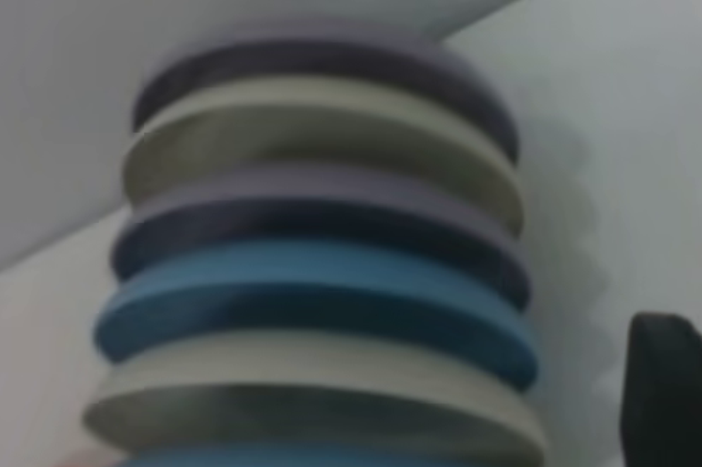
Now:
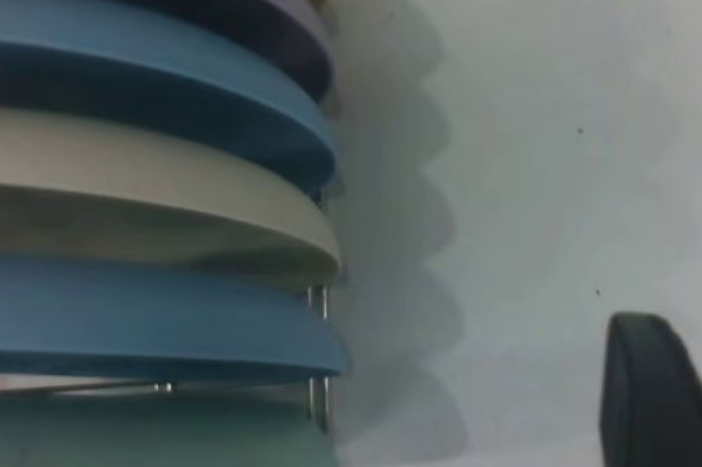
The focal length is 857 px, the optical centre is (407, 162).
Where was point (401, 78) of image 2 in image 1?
[565, 295]
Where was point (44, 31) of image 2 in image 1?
[355, 264]
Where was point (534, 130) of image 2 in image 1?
hidden
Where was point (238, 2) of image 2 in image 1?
[467, 239]
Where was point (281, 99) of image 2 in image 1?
[499, 314]
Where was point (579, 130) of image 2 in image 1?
out of view
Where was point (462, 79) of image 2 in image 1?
[620, 298]
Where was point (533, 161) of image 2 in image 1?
hidden
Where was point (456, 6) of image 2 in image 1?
[611, 237]
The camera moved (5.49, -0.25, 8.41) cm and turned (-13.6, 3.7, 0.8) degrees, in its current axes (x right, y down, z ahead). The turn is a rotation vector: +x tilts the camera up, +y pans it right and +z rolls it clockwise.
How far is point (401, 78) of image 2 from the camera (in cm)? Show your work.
In image 1: (565, 295)
Lens distortion: small
With the camera's turn undone = (565, 295) rotated by (13.6, -3.7, -0.8) degrees = (507, 88)
Disparity in x = 507 − 401 = 106 px
Pixels from centre = 507 − 407 = 100 px
Depth = (focal length × move right − pixels from centre × move ahead) / disparity = (857 × 5.49 − 100 × 8.41) / 106 = (4704.93 − 841) / 106 = 3863.93 / 106 = 36.5 cm
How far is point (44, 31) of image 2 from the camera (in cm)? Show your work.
In image 1: (355, 264)
Lens distortion: small
With the camera's turn undone = (355, 264) rotated by (13.6, -3.7, -0.8) degrees = (299, 61)
Disparity in x = 299 − 44 = 255 px
Pixels from centre = 299 − 407 = -108 px
Depth = (focal length × move right − pixels from centre × move ahead) / disparity = (857 × 5.49 − (-108) × 8.41) / 255 = (4704.93 − (-908.28)) / 255 = 5613.21 / 255 = 22.0 cm
